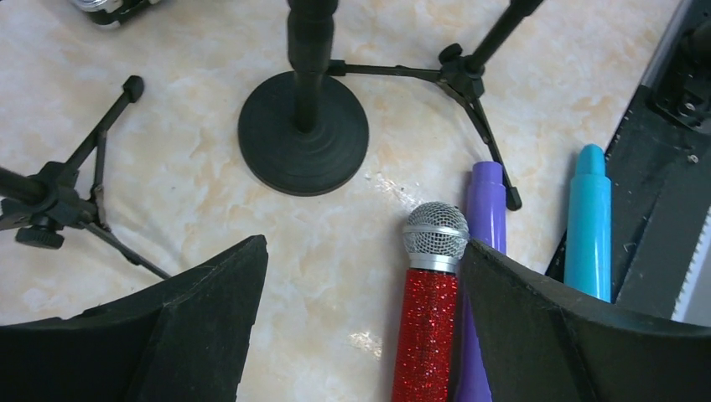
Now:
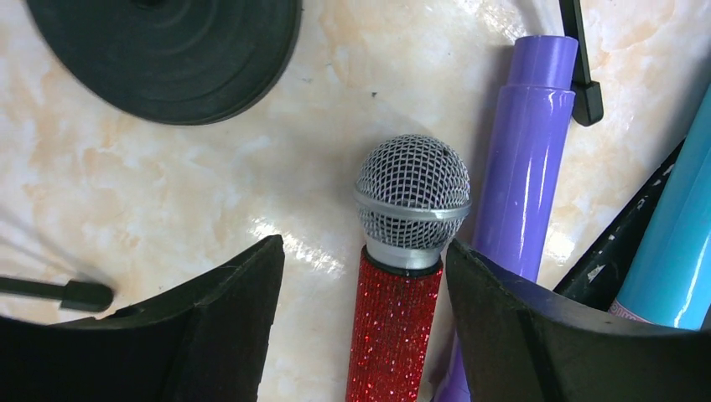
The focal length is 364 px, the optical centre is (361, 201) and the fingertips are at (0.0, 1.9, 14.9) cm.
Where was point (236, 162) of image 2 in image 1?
[322, 220]
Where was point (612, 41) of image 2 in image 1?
[518, 173]
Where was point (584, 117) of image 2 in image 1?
[512, 205]
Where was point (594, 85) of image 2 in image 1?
[514, 188]
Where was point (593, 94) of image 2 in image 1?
[514, 192]
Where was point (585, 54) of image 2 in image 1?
[506, 172]
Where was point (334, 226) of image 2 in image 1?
[378, 265]
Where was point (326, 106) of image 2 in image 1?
[377, 192]
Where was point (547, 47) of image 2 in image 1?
[488, 165]
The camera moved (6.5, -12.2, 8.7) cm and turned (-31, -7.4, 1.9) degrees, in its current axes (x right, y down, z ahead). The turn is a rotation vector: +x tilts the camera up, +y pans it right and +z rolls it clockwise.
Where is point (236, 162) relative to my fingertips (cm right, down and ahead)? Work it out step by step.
In image 1: (322, 220)
Lens distortion: small
With the camera's turn undone = (322, 220) rotated by (31, 7.4, -1.9) degrees = (366, 8)
Parallax in y = 8 - 162 = -154 px
Pixels from centre = 8 - 201 = -193 px
Depth = (focal length · move down - pixels from centre · move ahead) / parallax = (364 · (-12.2) - (-193) · 8.7) / (-154) = (-4440.8 - (-1679.1)) / (-154) = -2761.7 / (-154) = 17.9 cm
Right of the camera = (x - centre x) · depth / focal length = (236 - 361) · 17.9 / 364 = -6.1 cm
Down from the camera = (y - centre y) · depth / focal length = (162 - 201) · 17.9 / 364 = -1.9 cm
From the fingertips = (right, down, depth) - fingertips = (-6.1, -1.9, 17.9) - (0.0, 1.9, 14.9) = (-6.1, -3.8, 3.0) cm
Between the fingers? no
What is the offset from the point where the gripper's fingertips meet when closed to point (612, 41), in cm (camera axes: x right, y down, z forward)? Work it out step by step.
In image 1: (518, 173)
Lens distortion: small
With the camera's turn undone = (518, 173) rotated by (31, 7.4, -1.9) degrees = (620, -79)
Parallax in y = -79 - 41 = -120 px
Pixels from centre = -79 - 201 = -280 px
Depth = (focal length · move down - pixels from centre · move ahead) / parallax = (364 · (-12.2) - (-280) · 8.7) / (-120) = (-4440.8 - (-2436)) / (-120) = -2004.8 / (-120) = 16.7 cm
Right of the camera ≈ 11.7 cm
Down from the camera ≈ -7.5 cm
From the fingertips = (right, down, depth) - fingertips = (11.7, -7.5, 16.7) - (0.0, 1.9, 14.9) = (11.7, -9.4, 1.8) cm
Between the fingers? no
